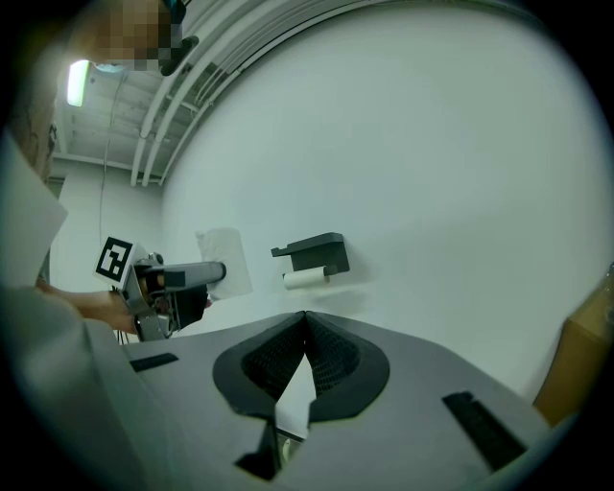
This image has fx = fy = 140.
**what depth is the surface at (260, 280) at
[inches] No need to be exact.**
20 in

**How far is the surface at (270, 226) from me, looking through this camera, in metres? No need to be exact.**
0.48 m

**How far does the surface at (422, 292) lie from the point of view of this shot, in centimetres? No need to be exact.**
27 cm

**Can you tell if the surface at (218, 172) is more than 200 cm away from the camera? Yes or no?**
no

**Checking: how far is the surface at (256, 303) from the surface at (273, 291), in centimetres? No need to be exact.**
11 cm

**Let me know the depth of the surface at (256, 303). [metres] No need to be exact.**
0.52 m

